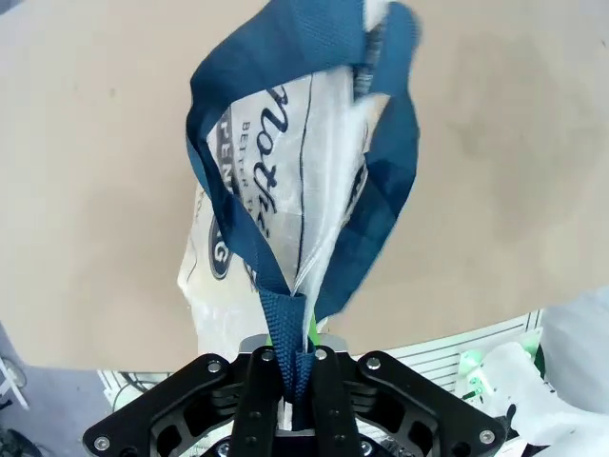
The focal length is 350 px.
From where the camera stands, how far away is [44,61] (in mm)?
322

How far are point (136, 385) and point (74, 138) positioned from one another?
0.554 metres

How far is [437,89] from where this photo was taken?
375mm

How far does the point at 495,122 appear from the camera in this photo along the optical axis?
39.0 centimetres

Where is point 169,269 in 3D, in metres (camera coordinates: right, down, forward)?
(-0.176, 0.048, 0.426)

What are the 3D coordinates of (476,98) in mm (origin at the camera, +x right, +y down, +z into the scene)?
(219, -171, 379)

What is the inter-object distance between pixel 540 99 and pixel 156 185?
0.527 metres

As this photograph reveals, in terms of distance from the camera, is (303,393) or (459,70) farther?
(459,70)

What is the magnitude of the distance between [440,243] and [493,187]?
0.356ft

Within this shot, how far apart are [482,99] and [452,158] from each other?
9.1cm

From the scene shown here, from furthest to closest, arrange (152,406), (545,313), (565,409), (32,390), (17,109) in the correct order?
(32,390) → (545,313) → (565,409) → (17,109) → (152,406)

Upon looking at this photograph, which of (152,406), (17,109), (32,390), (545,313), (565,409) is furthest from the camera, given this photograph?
(32,390)

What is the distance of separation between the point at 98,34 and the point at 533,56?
1.888 ft

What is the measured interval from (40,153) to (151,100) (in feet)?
0.604

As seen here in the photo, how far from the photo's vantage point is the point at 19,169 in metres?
0.363

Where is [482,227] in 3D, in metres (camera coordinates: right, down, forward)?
(0.248, -0.008, 0.436)

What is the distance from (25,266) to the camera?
1.338 feet

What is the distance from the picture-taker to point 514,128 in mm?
393

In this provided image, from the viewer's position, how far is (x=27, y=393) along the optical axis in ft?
4.990

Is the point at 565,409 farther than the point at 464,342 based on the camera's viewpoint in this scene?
No

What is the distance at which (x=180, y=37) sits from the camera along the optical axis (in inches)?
13.22

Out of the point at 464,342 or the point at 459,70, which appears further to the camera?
the point at 464,342

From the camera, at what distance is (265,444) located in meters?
0.070
